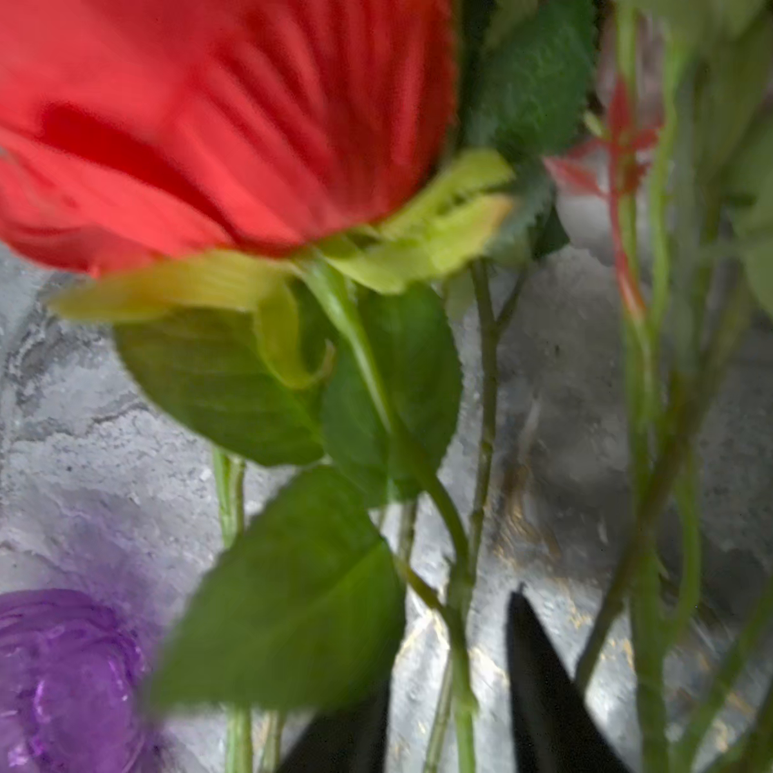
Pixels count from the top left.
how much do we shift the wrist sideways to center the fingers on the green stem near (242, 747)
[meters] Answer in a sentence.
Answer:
The side offset from the fingertips to the green stem near (242, 747) works out to 0.064 m to the left.
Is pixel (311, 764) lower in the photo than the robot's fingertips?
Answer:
Yes.
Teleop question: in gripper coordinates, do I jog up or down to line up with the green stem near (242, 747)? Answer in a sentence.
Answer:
To aim directly at the green stem near (242, 747), the end effector must shift, in its own frame, down.
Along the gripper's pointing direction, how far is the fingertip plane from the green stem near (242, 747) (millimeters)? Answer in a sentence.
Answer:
Ignoring sideways offset, the green stem near (242, 747) is ahead of the fingertips along the gripper's axis by 12 mm.
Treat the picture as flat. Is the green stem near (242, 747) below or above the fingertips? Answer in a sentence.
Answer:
The green stem near (242, 747) appears below the fingertips in the picture.
